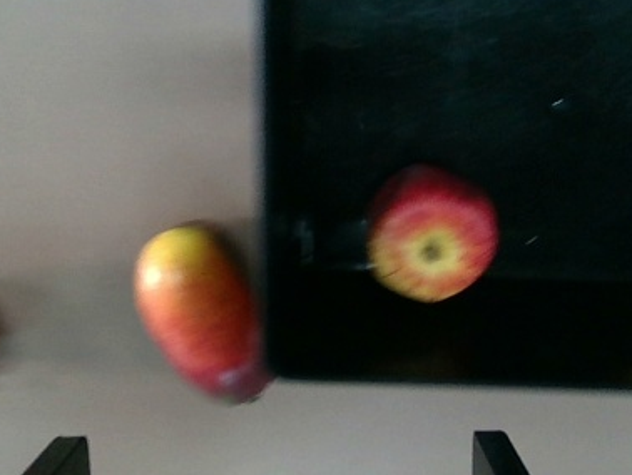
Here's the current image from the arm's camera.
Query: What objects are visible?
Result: Mango, apple, black bin, gripper fingertips
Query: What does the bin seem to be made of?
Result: Black plastic
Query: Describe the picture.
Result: A red and yellow apple sits in a black bin while a red and yellow mango lies on the pale surface beside it, with dark gripper tips at the bottom edge.
Query: Estimate depth: the surface at (89, 159). A rough figure will do.
Result: approx. 15 inches
Query: The mango at (198, 310) is how far from the camera? A rough figure will do.
Result: approx. 15 inches
Query: Could you tell me how far apart the mango at (198, 310) and the surface at (375, 154) really are? A rough figure will do.
Result: approx. 5 inches
